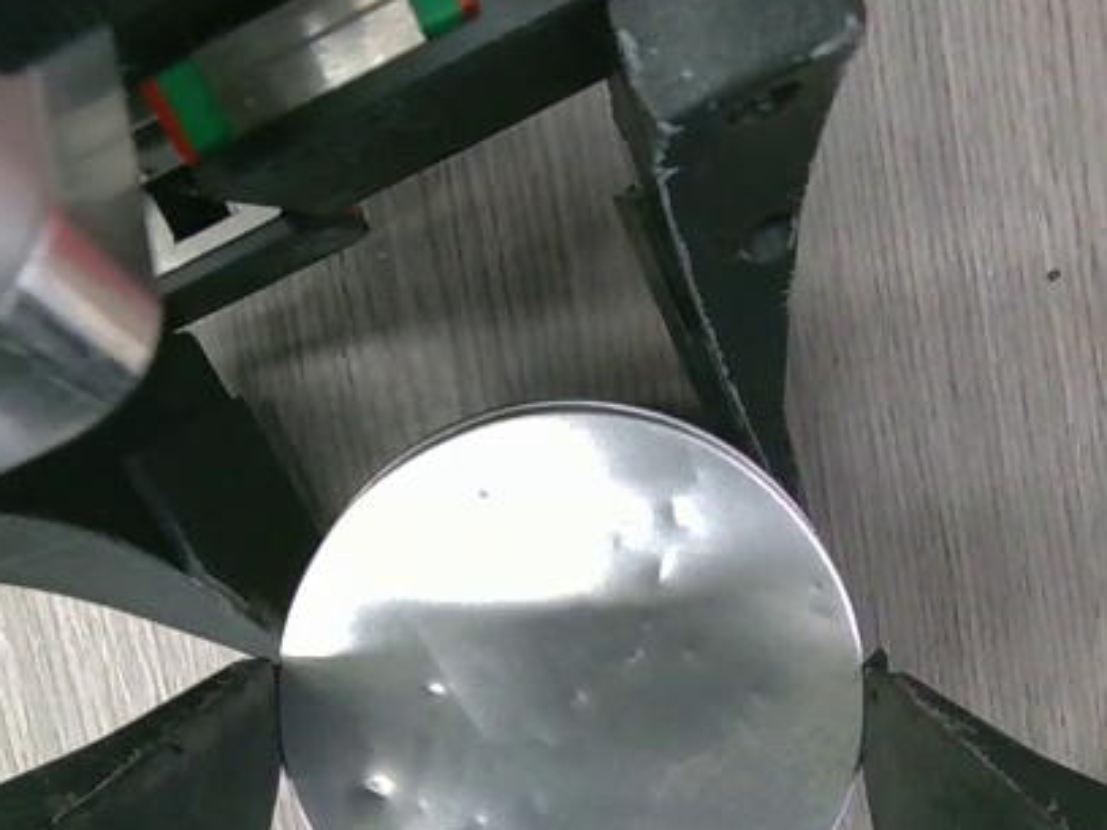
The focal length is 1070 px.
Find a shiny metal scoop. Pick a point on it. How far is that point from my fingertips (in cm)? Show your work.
Where the fingertips would meet: pixel (575, 702), depth ≈ 14.9 cm
Shiny metal scoop: pixel (576, 657), depth ≈ 14.5 cm
Forward = object depth − fingertip depth = 14.5 − 14.9 = -0.4 cm
Right of the fingertips ≈ 0.0 cm
Down from the fingertips ≈ -0.7 cm
Straight-line distance = √(forward² + right² + down²) = √((-0.4)² + 0.0² + (-0.7)²) = 0.8 cm
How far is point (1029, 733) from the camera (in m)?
0.21
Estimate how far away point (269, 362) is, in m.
0.21
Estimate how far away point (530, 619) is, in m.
0.14
